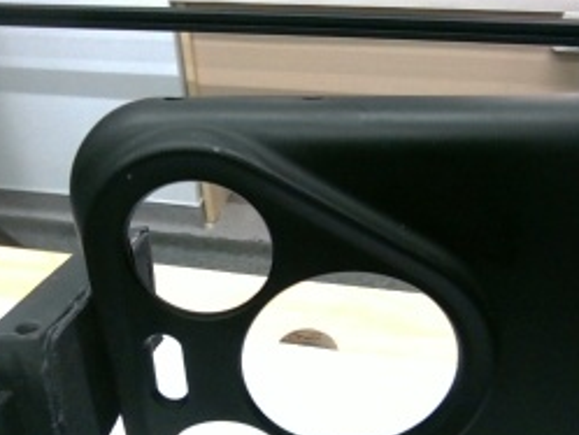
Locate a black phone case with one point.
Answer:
[398,294]

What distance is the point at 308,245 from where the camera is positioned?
0.220 feet

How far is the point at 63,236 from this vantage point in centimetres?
161.5

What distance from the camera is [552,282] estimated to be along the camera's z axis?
2.70 inches

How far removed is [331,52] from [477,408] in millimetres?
1299

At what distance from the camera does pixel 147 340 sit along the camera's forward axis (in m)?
0.076

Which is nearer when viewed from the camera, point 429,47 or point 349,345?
point 349,345

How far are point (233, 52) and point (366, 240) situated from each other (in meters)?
1.362

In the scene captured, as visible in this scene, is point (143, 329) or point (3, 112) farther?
point (3, 112)

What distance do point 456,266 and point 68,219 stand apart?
177.4 cm

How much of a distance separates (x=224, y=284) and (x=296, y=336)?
0.099m

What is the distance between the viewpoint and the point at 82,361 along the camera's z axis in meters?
0.075

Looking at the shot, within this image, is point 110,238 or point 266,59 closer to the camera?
point 110,238

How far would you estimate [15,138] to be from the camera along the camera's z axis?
160.0 centimetres

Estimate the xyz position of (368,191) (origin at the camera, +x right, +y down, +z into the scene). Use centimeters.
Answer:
(1.0, -0.3, 6.6)

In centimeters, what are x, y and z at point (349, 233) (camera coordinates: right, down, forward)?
(0.8, 0.2, 6.6)

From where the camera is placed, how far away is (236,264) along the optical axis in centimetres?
149.6

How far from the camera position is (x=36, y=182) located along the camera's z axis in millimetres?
1681
